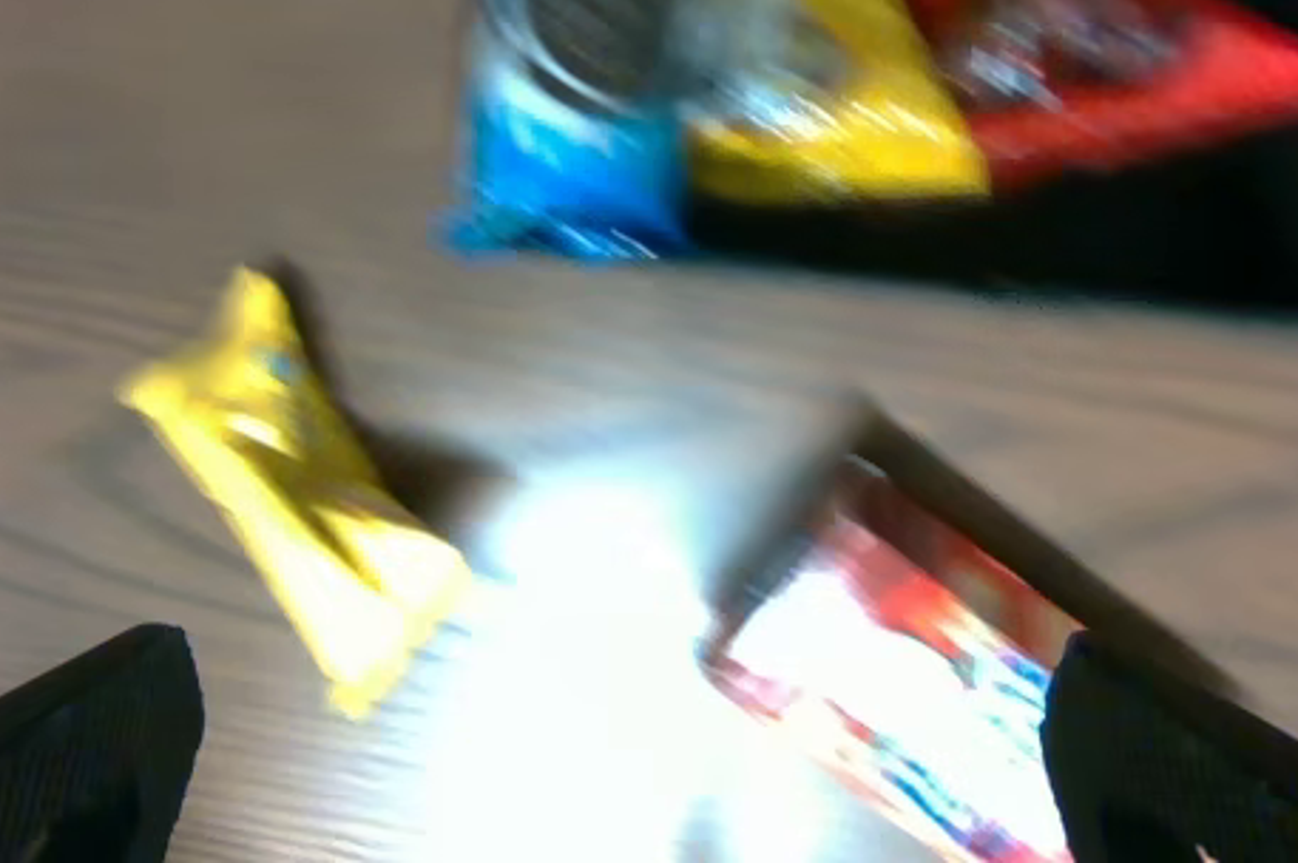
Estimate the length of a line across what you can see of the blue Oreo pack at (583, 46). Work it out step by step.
Real span ~ 4.0 cm
Edge pixels: (471, 42), (664, 50)
Span in the image = sqrt((664 - 471)**2 + (50 - 42)**2) = 193 px
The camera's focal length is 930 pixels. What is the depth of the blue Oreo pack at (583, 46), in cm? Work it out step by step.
Distance from the camera = focal length * real span / span in the image = 930 * 4.0 / 193 = 19.3 cm
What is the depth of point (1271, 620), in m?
0.27
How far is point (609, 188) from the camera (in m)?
0.19
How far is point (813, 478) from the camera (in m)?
0.28
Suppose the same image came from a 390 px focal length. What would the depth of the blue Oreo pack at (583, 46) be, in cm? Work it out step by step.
Distance from the camera = focal length * real span / span in the image = 390 * 4.0 / 193 = 8.1 cm
